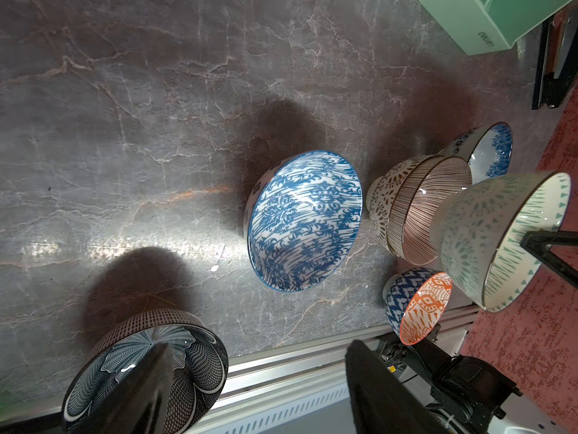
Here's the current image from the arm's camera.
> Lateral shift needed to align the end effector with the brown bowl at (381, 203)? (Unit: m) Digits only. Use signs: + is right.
+0.131
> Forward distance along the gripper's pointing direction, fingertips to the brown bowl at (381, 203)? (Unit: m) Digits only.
0.175
